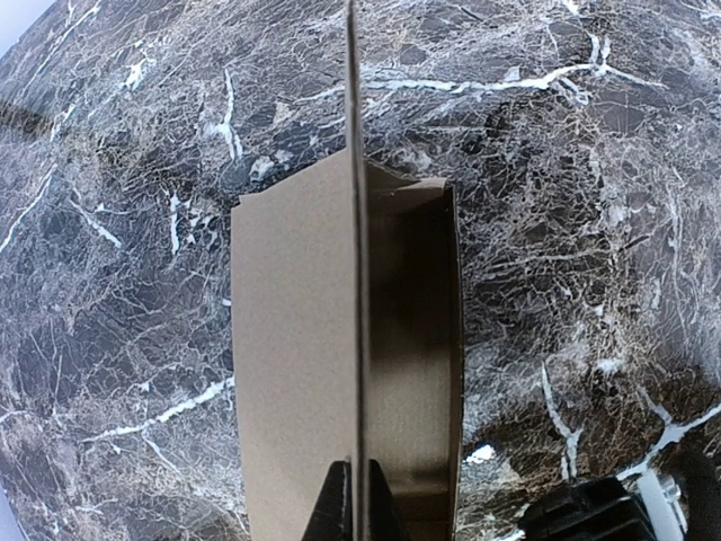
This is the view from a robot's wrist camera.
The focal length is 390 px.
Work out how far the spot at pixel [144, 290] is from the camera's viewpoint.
23.7 centimetres

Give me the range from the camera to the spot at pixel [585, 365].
17.2 centimetres

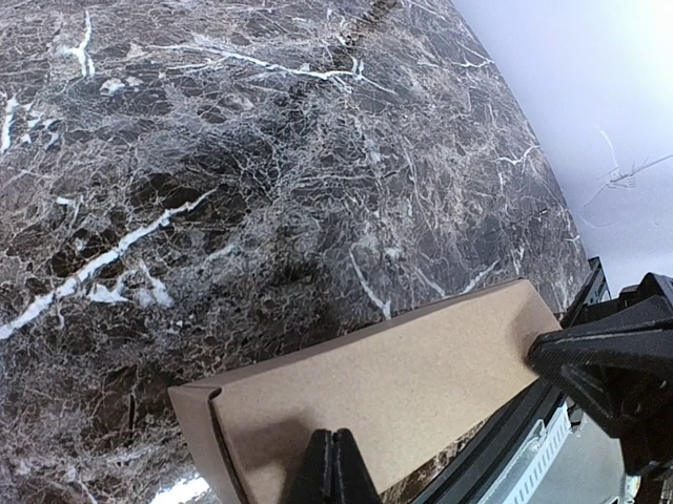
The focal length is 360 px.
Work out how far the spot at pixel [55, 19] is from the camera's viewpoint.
16.6 centimetres

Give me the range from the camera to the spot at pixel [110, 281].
15.8 centimetres

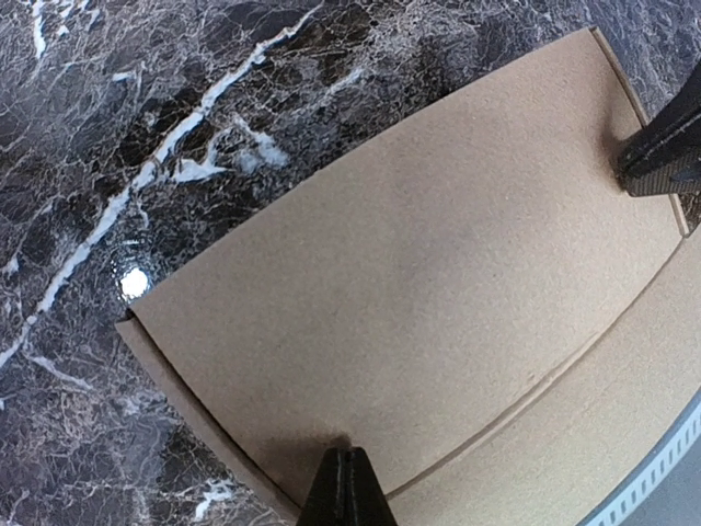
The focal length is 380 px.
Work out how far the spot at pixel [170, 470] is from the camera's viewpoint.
13.6 centimetres

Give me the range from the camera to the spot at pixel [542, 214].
9.5 centimetres

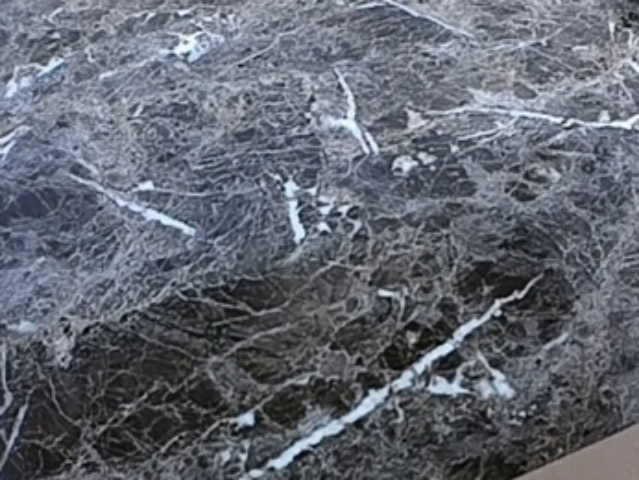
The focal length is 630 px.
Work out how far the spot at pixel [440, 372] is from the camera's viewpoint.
29.9 centimetres

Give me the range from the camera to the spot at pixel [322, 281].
31.8 centimetres

